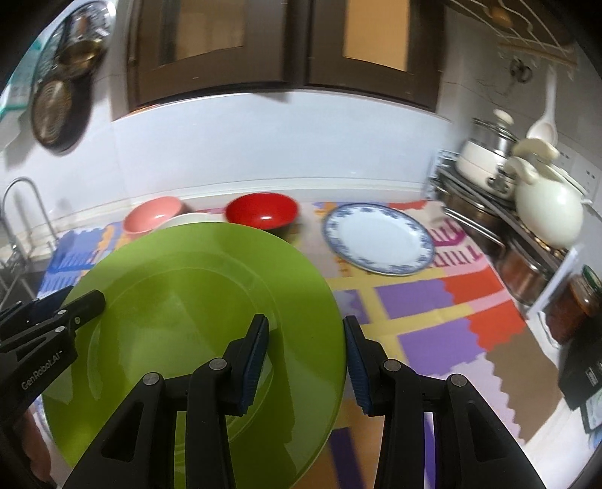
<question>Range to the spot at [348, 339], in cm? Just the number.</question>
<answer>9.8</answer>
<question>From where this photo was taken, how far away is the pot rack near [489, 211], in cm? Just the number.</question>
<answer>34.6</answer>
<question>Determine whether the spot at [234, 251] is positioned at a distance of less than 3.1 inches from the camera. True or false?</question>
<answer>false</answer>
